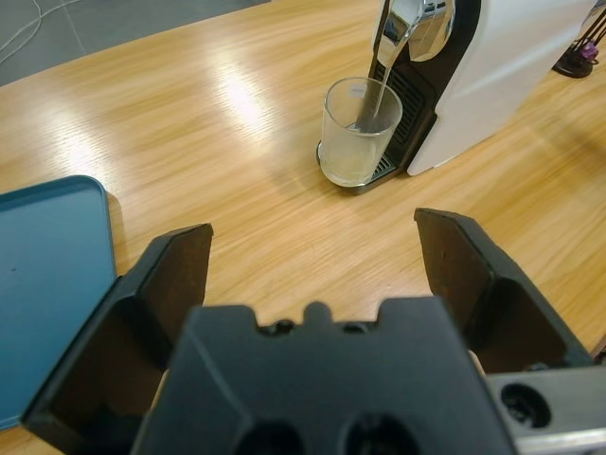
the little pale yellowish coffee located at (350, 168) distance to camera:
293 mm.
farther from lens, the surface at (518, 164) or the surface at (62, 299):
The surface at (518, 164).
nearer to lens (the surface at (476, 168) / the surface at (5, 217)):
The surface at (5, 217).
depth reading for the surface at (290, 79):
419 mm.
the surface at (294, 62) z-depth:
435 mm.
